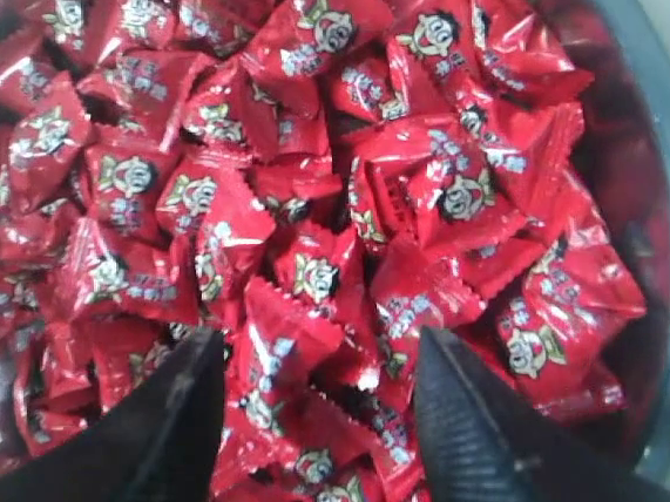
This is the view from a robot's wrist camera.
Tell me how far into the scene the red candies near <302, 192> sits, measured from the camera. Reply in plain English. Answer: Roughly 0.17 metres from the viewpoint.
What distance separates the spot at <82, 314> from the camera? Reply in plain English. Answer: The spot at <82, 314> sits about 0.17 metres away.
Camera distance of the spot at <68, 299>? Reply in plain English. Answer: Around 0.16 metres.
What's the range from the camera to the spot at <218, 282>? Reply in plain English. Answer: 0.16 metres or so.
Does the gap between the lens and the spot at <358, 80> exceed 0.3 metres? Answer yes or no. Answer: no
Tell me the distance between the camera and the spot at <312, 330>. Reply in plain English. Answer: I'd estimate 0.15 metres.
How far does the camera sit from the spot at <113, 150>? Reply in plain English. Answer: 0.17 metres from the camera.
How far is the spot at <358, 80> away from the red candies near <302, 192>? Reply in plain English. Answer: About 0.04 metres.
